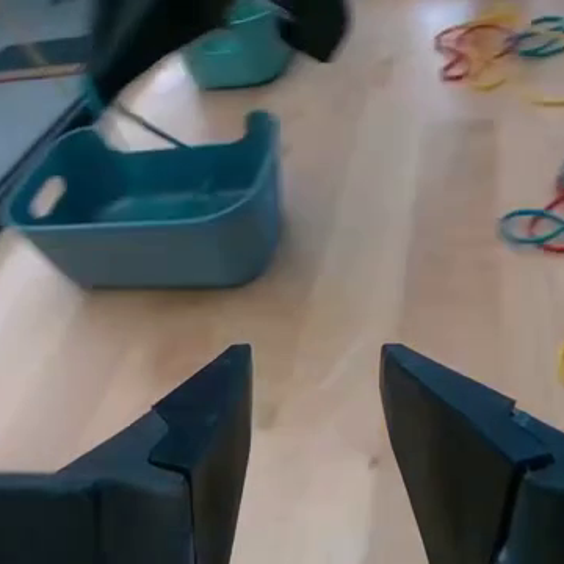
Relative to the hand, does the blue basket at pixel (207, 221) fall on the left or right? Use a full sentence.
With respect to the fingers, the blue basket at pixel (207, 221) is located on the left.
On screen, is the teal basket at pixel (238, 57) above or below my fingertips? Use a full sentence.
The teal basket at pixel (238, 57) appears above the fingertips in the 2D image.
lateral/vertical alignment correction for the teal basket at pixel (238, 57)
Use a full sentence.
Depth aside, aligning with the teal basket at pixel (238, 57) needs a move of 1.6 inches left and 3.7 inches up.
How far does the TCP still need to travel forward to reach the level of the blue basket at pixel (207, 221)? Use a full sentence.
Along the gripper's pointing direction, the blue basket at pixel (207, 221) lies ahead of the fingertips by 5.6 inches.
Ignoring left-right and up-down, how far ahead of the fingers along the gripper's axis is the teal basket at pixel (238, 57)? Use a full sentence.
Only counting the approach direction, the teal basket at pixel (238, 57) is forward of the fingertip plane by 14.7 inches.
